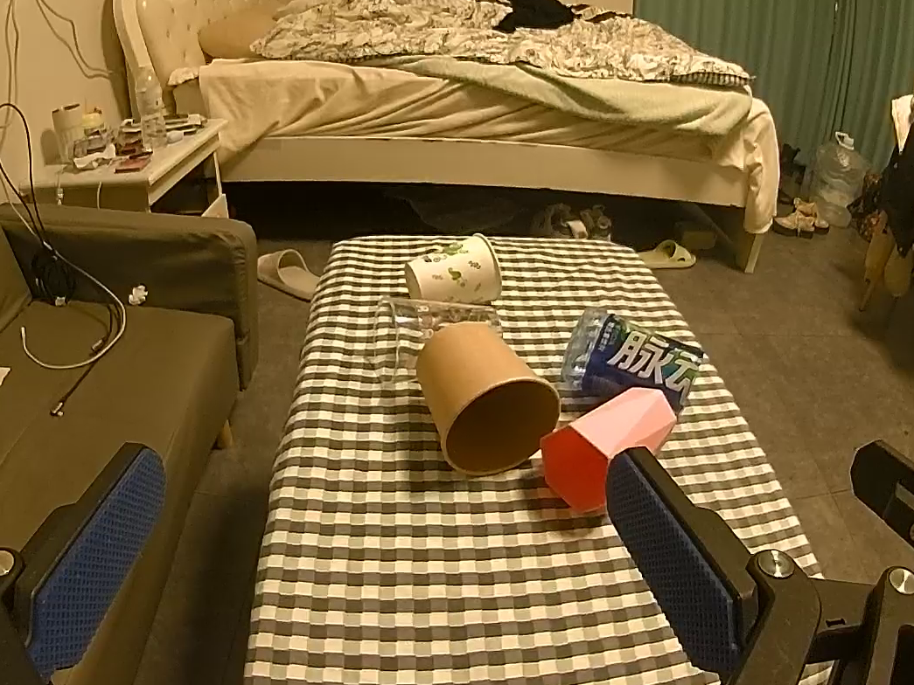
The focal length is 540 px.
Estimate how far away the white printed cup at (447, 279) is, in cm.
53.4
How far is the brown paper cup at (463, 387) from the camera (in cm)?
40.6
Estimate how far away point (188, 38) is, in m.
1.62
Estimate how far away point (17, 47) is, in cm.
97.4
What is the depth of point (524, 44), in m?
1.46
